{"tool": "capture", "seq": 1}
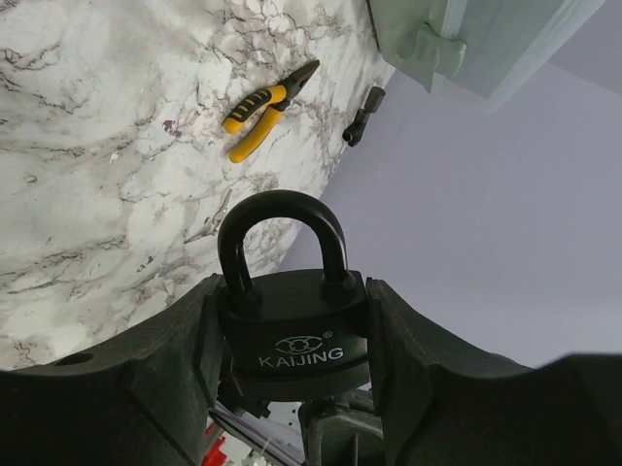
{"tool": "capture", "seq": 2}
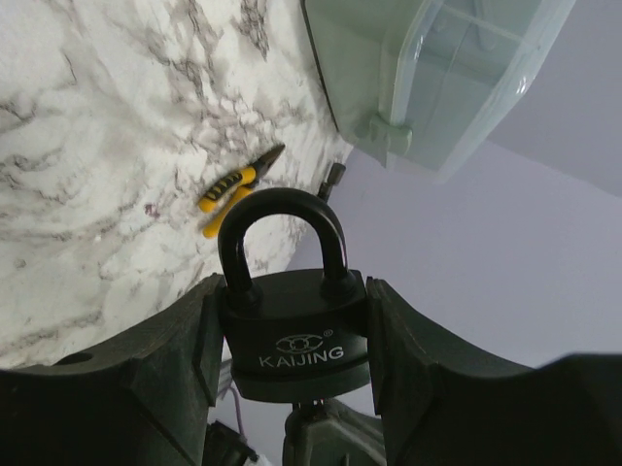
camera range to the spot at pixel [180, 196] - 33 centimetres
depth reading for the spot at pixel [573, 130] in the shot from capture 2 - 73 centimetres
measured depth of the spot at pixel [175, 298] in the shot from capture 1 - 45 centimetres
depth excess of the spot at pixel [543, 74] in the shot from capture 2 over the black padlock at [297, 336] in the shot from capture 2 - 51 centimetres
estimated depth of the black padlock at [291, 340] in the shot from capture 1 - 13 centimetres
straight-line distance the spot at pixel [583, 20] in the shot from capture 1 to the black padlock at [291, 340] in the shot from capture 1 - 36 centimetres
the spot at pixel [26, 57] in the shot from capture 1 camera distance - 16 centimetres
